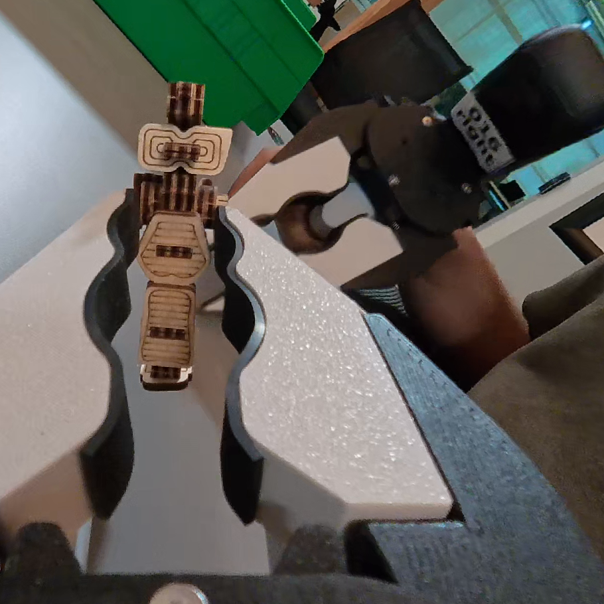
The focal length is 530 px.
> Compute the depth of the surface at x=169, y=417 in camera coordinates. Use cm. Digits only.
20
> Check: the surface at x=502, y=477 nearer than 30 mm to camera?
Nope
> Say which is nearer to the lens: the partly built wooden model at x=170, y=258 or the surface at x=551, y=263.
partly built wooden model at x=170, y=258
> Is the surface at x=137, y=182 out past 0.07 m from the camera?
Yep
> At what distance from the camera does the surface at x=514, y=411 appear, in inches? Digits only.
13
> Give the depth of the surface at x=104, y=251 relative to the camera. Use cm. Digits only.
10
